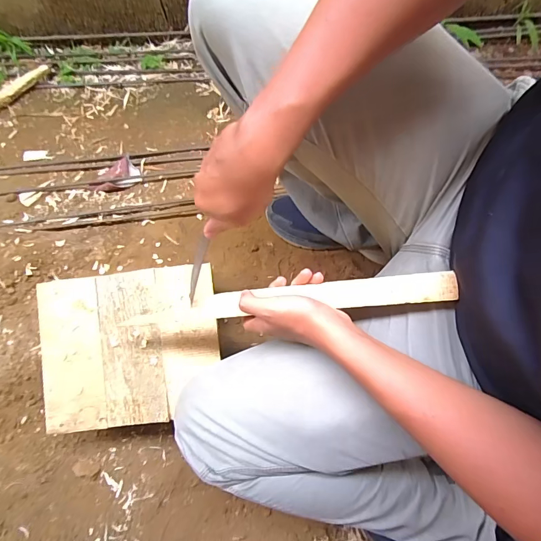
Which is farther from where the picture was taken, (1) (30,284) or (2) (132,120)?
(2) (132,120)

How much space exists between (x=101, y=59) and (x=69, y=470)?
92.2cm

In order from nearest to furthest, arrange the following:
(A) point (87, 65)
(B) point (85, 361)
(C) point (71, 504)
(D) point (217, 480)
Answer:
(D) point (217, 480) → (B) point (85, 361) → (C) point (71, 504) → (A) point (87, 65)

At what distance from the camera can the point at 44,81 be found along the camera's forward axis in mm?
904

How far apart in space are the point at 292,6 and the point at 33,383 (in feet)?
2.31

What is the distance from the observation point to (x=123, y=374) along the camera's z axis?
0.56 meters

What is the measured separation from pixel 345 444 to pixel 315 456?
39 mm

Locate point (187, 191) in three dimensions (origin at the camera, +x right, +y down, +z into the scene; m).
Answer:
(-0.180, -0.171, 0.793)

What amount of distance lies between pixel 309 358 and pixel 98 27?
0.93 meters

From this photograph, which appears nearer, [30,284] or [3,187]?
[30,284]

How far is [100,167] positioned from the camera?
82.4 centimetres

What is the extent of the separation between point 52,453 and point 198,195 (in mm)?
582

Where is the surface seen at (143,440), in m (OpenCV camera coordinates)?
(-0.229, 0.308, 0.664)

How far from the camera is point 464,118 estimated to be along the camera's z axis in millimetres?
363

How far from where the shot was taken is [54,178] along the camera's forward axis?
2.676 feet

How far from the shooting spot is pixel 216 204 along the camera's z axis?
0.36 m

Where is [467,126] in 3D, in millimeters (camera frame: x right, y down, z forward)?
(196, -143, 366)

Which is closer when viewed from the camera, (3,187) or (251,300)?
(251,300)

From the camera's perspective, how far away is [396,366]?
34.1 cm

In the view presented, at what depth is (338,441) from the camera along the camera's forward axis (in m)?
0.40

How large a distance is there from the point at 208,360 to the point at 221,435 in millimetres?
153

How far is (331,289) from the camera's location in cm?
42.3

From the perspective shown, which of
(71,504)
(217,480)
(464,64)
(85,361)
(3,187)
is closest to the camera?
(464,64)
